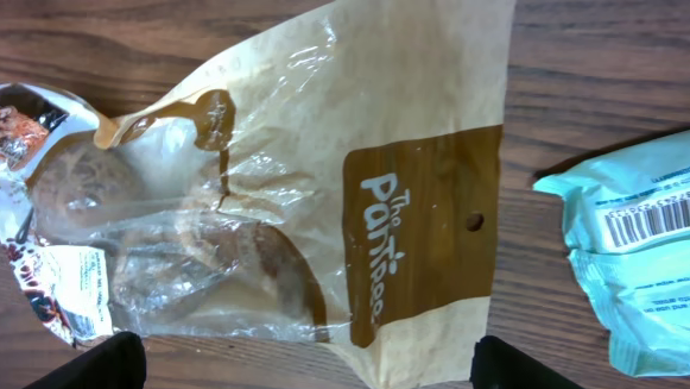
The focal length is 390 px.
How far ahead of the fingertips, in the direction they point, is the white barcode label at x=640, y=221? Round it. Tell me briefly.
0.03m or so.

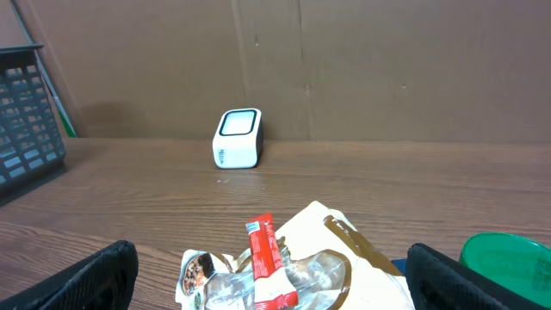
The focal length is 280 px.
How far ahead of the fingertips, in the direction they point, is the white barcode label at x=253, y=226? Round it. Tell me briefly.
0.19m or so.

